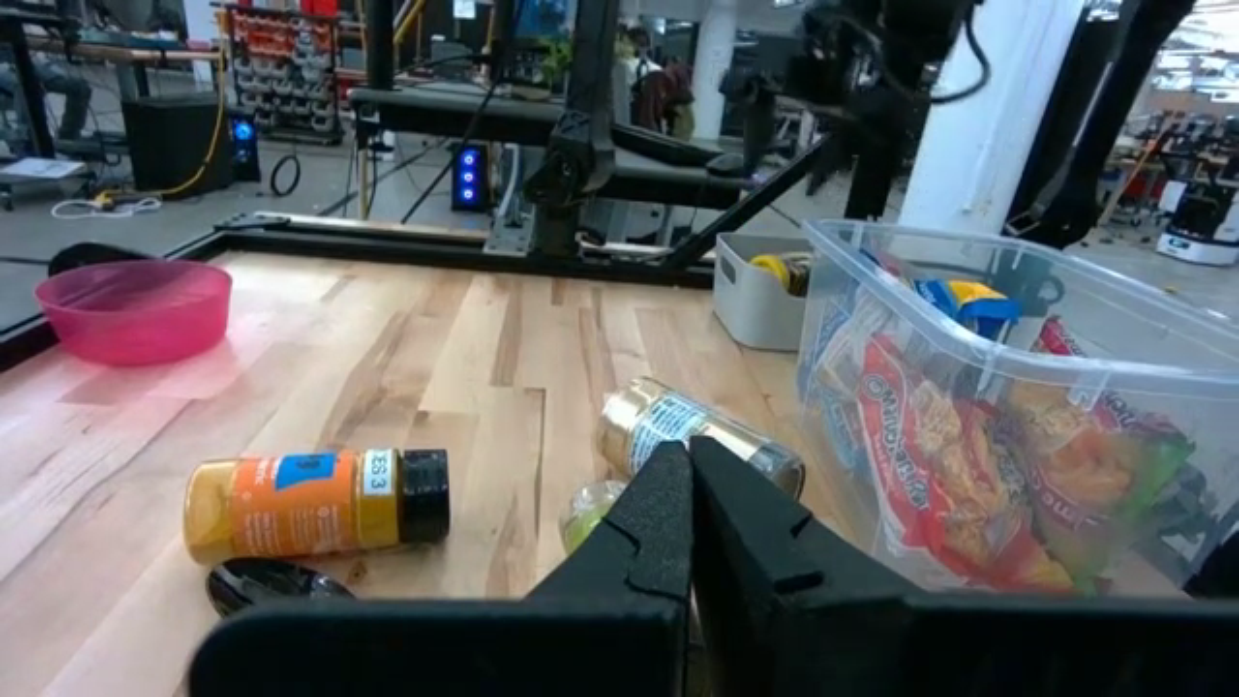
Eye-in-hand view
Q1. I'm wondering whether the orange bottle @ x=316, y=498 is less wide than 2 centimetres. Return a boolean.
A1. false

